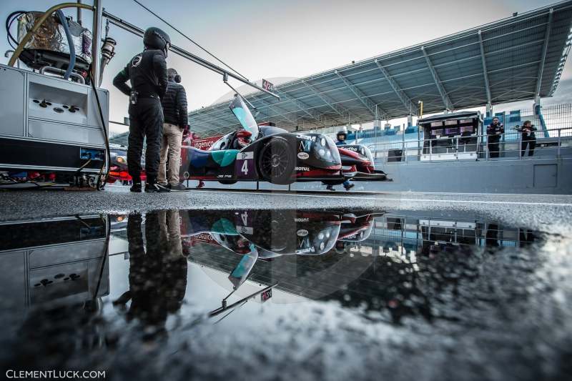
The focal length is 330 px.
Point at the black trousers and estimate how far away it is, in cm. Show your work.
Position in the image: (141, 131)
Edge pixels: (139, 181), (147, 98)
Apparent span = √((147 - 139)² + (181 - 98)²) = 83 px
Physical span ≈ 101.2 cm
Depth = focal length · physical span / apparent span = 330 · 101.2 / 83 = 402.4 cm
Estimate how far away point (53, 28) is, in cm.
450.8
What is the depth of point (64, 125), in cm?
387.0
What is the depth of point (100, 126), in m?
4.166
